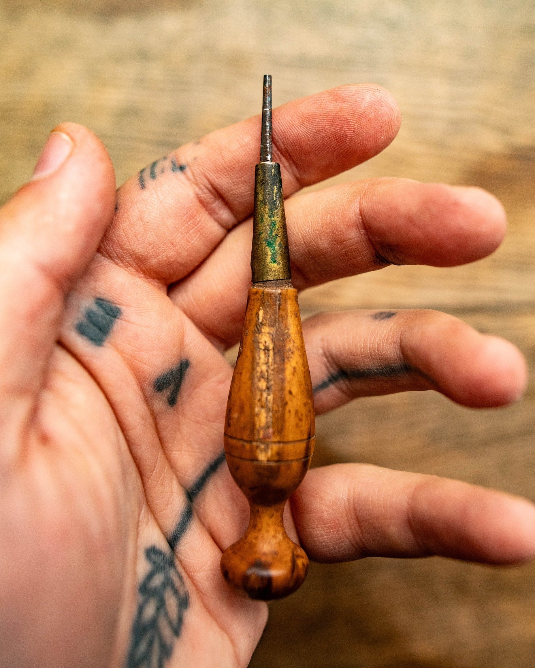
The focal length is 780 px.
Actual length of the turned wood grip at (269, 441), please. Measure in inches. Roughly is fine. 3 in
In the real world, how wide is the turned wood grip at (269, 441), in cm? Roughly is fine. 2 cm
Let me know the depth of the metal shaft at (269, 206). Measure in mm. 179 mm
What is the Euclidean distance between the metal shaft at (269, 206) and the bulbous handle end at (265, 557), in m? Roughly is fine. 0.08 m
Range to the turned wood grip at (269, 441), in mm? 166 mm
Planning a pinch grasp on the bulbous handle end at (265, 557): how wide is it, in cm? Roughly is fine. 2 cm
